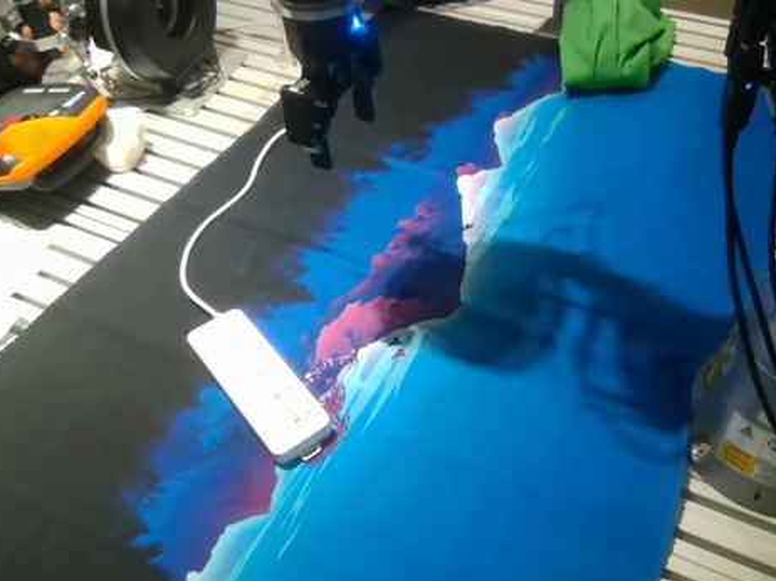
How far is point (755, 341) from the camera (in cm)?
68.9
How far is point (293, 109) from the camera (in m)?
0.738
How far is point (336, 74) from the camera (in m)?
0.752
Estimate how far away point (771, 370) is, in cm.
67.4
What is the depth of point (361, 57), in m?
0.828
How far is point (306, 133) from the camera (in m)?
0.744
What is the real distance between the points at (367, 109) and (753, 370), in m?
0.479
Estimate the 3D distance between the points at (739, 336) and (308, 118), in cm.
45.2
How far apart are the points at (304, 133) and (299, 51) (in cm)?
7.6
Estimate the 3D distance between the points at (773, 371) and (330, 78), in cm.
49.2
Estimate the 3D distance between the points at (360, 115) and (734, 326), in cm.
45.3
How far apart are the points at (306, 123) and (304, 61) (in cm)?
5.7
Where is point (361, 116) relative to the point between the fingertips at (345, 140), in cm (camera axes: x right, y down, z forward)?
1.6, -3.1, 2.4
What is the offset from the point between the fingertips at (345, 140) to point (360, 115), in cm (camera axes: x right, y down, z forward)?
1.4, -3.3, 2.3
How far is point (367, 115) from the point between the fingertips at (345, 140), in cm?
4.3
